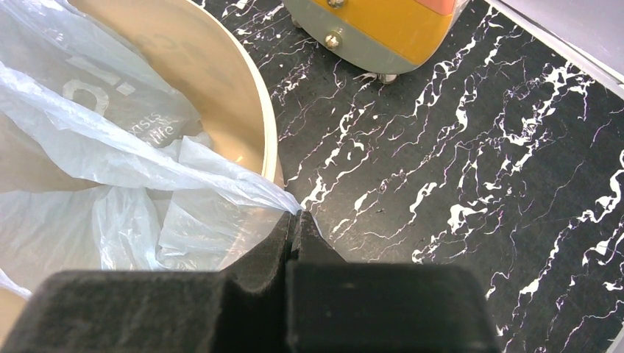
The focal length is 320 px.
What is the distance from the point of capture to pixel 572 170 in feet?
1.412

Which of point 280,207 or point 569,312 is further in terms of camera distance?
point 569,312

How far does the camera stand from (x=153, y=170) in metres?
0.179

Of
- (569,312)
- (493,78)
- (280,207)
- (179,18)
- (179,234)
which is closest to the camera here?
(280,207)

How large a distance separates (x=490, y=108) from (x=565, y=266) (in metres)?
0.230

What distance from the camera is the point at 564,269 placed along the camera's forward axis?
16.02 inches

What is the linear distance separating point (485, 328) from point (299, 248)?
0.070 m

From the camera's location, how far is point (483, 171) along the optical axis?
0.432 metres

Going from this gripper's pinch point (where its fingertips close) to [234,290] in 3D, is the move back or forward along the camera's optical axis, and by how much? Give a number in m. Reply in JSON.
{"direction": "back", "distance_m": 0.109}

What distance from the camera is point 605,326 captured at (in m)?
0.394

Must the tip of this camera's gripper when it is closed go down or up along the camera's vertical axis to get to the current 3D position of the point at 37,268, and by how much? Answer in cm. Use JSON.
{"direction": "down", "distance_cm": 4.5}

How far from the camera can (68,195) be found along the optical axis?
246mm

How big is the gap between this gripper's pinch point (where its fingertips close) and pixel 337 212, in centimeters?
27.9

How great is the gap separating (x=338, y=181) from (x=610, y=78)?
42.2cm

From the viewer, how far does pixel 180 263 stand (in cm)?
19.8

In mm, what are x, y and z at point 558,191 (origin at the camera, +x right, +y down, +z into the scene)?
(332, 16, 426)

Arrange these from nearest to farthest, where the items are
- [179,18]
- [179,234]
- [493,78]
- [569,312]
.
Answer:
[179,234], [179,18], [569,312], [493,78]

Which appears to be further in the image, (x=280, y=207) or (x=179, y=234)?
(x=179, y=234)

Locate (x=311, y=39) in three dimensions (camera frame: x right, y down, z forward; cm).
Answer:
(-0.1, -20.8, 47.1)

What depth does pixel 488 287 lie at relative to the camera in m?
0.404

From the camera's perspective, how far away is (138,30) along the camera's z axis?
25.2 centimetres

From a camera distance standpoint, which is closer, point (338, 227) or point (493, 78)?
point (338, 227)

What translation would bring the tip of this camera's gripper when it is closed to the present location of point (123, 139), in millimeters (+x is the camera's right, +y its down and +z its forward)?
(-98, -40, 28)

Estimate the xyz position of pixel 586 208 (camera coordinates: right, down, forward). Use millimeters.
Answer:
(366, 38, 421)

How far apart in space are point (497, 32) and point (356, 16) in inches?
10.37

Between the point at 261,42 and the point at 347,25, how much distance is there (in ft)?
0.512

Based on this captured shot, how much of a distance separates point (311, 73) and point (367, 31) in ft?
0.405
